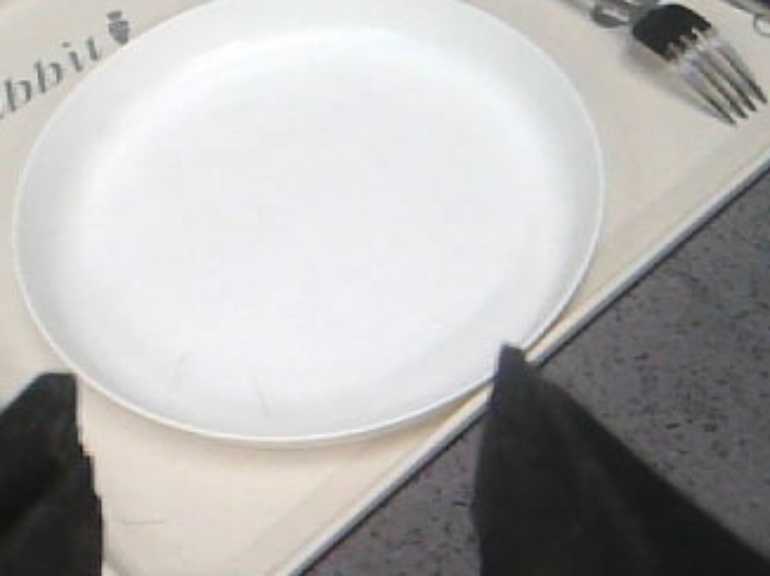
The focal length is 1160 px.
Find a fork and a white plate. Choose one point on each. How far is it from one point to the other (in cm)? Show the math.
Fork: at (676, 31), depth ≈ 38.4 cm
White plate: at (298, 208), depth ≈ 37.5 cm
Gap in the image plane ≈ 13.8 cm
Depth gap = 38.4 − 37.5 = 0.9 cm
Straight-line distance = √(gap in the image plane² + depth gap²) = √(13.8² + 0.9²) = 13.8 cm
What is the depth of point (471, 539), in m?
0.301
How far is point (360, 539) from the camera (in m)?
0.306
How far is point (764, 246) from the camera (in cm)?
34.8
